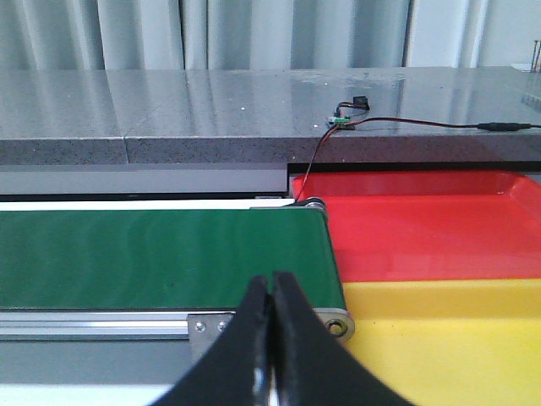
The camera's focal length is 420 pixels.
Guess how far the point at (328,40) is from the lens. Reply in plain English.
Looks like 1092 millimetres.

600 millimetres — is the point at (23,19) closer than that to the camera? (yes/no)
no

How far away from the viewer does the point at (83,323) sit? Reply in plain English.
The point at (83,323) sits about 293 millimetres away.

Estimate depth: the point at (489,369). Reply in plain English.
Close to 319 millimetres.

